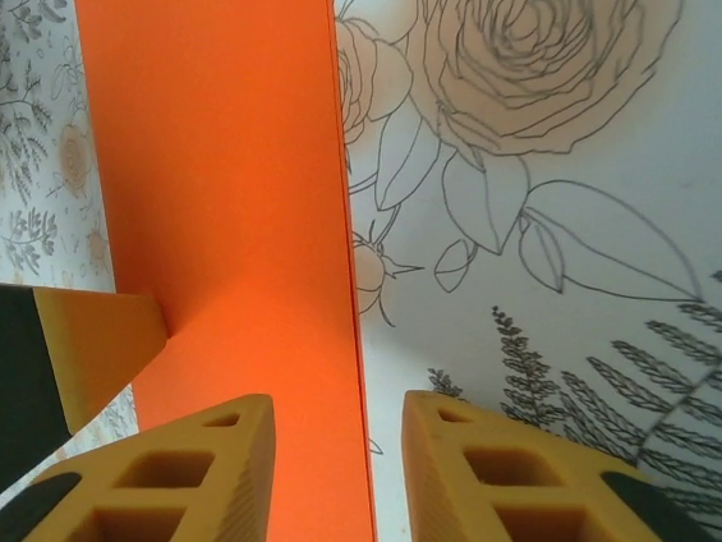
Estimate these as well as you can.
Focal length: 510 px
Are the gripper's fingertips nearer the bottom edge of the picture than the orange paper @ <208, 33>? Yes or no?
Yes.
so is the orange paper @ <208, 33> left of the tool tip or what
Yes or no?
Yes.
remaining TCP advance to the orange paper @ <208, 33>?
6.5 cm forward.
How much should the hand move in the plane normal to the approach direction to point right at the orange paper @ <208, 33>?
3.2 cm left / 6.2 cm up.
